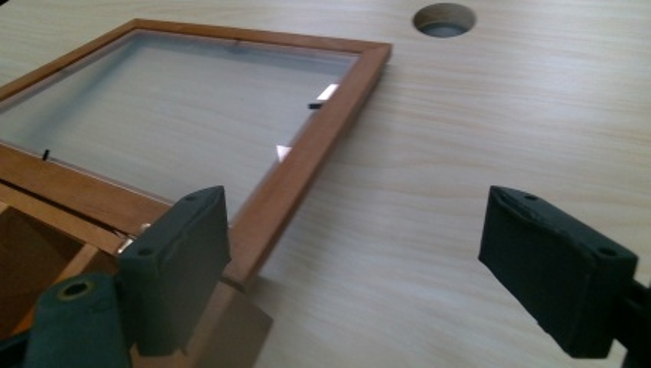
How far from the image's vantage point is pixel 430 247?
16.8 centimetres

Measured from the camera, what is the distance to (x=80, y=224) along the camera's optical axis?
14.4 cm

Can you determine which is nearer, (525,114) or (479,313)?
(479,313)

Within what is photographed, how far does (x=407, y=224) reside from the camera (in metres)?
0.177

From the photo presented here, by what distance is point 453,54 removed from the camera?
246mm

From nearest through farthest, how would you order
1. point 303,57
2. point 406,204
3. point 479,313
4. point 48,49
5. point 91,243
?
point 91,243 < point 479,313 < point 406,204 < point 303,57 < point 48,49

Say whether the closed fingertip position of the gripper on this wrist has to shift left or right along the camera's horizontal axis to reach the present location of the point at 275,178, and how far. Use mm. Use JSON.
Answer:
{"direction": "left", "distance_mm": 33}

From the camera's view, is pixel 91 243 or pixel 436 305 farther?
pixel 436 305

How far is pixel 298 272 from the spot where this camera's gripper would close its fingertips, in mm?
74

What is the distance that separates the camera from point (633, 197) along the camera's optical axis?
0.167 meters

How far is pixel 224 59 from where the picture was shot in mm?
280

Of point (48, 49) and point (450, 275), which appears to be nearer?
point (450, 275)

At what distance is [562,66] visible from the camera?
0.732 ft

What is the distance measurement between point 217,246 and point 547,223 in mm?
80

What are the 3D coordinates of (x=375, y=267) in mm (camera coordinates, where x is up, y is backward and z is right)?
(-42, -167, 25)

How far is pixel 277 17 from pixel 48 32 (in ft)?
0.889

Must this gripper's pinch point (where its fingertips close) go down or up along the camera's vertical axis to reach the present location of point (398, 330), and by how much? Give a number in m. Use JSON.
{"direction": "down", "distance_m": 0.059}

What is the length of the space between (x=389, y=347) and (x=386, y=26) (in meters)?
0.243

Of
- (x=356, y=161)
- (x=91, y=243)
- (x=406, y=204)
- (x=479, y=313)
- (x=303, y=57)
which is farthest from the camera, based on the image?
(x=303, y=57)

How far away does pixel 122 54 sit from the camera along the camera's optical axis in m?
0.310

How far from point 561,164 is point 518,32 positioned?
123 mm

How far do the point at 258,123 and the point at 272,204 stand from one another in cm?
9.4

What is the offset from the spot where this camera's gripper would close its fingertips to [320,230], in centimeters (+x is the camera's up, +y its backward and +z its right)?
(-1.9, -7.0, -1.1)

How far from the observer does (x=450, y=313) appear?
15.0 centimetres

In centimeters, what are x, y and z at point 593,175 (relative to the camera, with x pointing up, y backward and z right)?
(0.4, -17.6, 14.3)

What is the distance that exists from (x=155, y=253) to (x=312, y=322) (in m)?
0.109

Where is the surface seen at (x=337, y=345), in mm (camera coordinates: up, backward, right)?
(-73, -150, 5)
